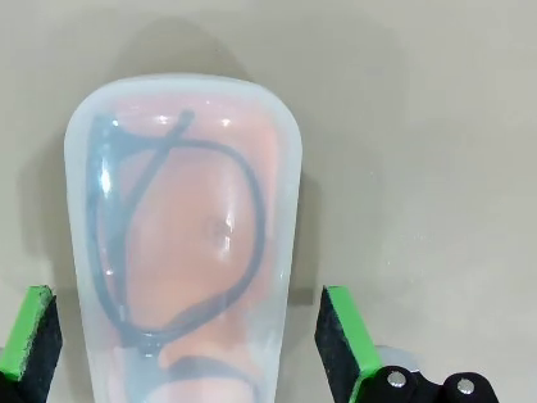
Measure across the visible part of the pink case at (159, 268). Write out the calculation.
Actual size ≈ 6.4 cm
Opposite edges: (76, 270), (290, 267)
Size in the image = √((290 - 76)² + (270 - 267)²) = 214 px
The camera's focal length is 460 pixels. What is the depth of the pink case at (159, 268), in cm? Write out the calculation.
Depth = focal length · actual size / size in the image = 460 · 6.4 / 214 = 13.8 cm
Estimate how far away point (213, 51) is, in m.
0.131
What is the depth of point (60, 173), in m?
0.140
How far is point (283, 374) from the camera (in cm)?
17.2
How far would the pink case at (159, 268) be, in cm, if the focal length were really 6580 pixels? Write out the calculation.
Depth = focal length · actual size / size in the image = 6580 · 6.4 / 214 = 196.8 cm
